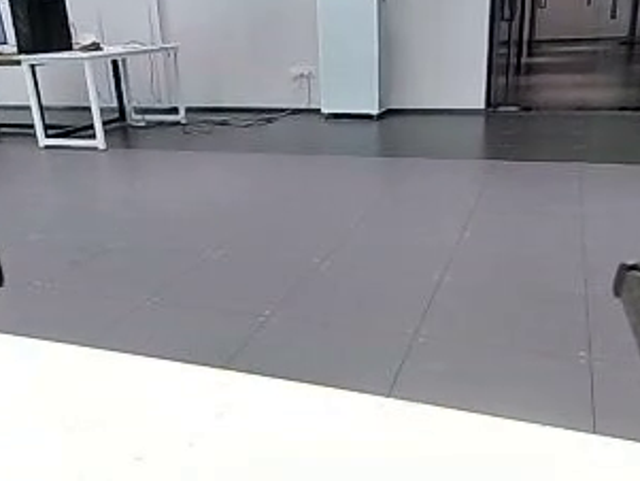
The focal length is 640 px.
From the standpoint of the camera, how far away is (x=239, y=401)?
1.288 ft

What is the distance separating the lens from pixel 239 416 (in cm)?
37.8

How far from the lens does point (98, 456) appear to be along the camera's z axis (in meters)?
0.35

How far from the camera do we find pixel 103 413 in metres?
0.39
